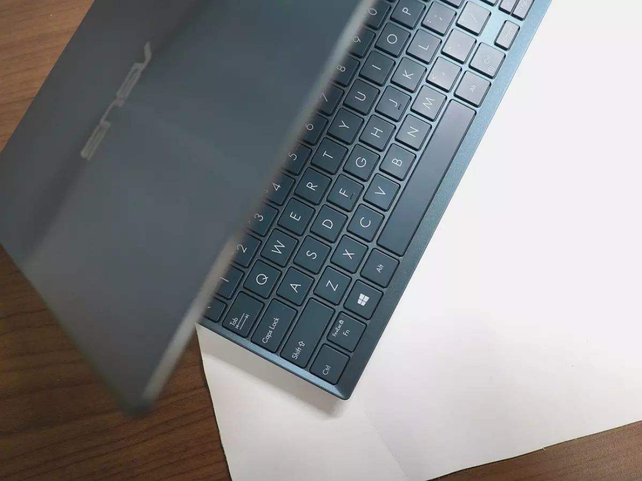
depth reading for the ctrl key at 329,364: 35.3 cm
the shift key at 307,333 observed depth: 35.2 cm
distance from camera to the keyboard key at 426,179: 36.1 cm
front-most of pixel 449,306, the asus logo: The asus logo
direct distance the keyboard key at 426,179–the asus logo at 116,103: 16.8 cm
pixel 553,61 z-depth: 38.5 cm
pixel 589,77 distance from lens: 38.5 cm
pixel 589,77–the ctrl key at 329,364 distance: 22.4 cm
